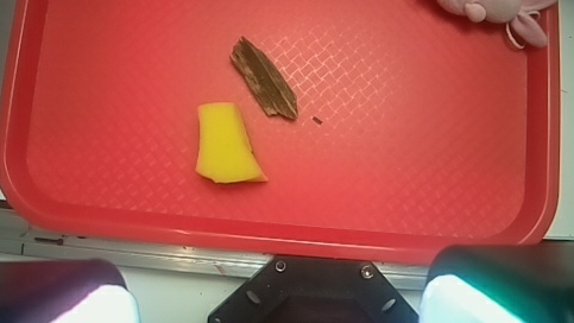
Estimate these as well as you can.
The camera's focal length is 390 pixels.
<question>Give the depth of the red plastic tray relative to the camera.</question>
<answer>28.0 centimeters</answer>
<question>Camera distance of the yellow sponge block?</question>
<answer>25.7 centimeters</answer>
<question>Check whether the width of the dark grey-brown tapering wood chip is under 4 centimeters. Write 1 for yes and 0 for no.</question>
<answer>1</answer>
<question>Measure how far the dark grey-brown tapering wood chip at column 264, row 77 and the yellow sponge block at column 226, row 145 are from each other.</question>
<answer>5.6 centimeters</answer>
<question>Estimate how far from the lens the dark grey-brown tapering wood chip is.</question>
<answer>27.4 centimeters</answer>
